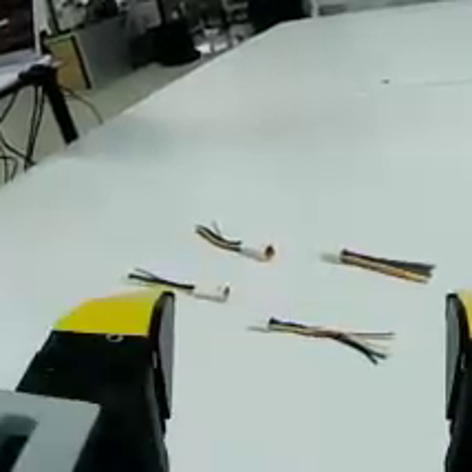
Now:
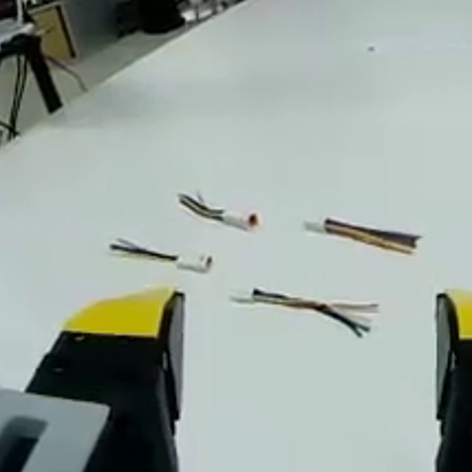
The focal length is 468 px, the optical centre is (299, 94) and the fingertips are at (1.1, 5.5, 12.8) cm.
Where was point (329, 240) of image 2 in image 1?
[345, 270]
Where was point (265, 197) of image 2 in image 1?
[282, 229]
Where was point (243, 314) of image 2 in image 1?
[259, 342]
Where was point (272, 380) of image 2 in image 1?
[288, 406]
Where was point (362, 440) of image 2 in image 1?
[376, 463]
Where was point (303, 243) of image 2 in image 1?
[319, 274]
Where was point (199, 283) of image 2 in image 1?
[215, 311]
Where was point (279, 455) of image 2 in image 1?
out of view
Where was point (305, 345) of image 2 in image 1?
[319, 372]
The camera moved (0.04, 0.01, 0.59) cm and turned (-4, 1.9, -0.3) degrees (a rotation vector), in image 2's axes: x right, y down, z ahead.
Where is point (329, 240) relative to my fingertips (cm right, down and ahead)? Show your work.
Same point in image 1: (345, 270)
Lens distortion: too large to triangulate
Depth by eye ≈ 30.8 cm
Right of the camera ≈ 2.0 cm
Down from the camera ≈ 9.9 cm
From the fingertips = (right, down, depth) - fingertips = (2.0, 9.9, 30.8) - (1.1, 5.5, 12.8) = (0.9, 4.4, 18.0) cm
Would closing now pinch that exact spot? no
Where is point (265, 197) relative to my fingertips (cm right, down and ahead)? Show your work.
Same point in image 1: (282, 229)
Lens distortion: small
Without the rotation = (282, 229) rotated by (4, -1.9, 0.3) degrees = (266, 194)
Parallax in y = 194 - 197 = -3 px, too small to triangulate
Depth by eye ≈ 37.3 cm
Right of the camera ≈ -2.7 cm
Down from the camera ≈ 8.4 cm
From the fingertips = (right, down, depth) - fingertips = (-2.7, 8.4, 37.3) - (1.1, 5.5, 12.8) = (-3.8, 2.9, 24.5) cm
Would closing now pinch that exact spot? no
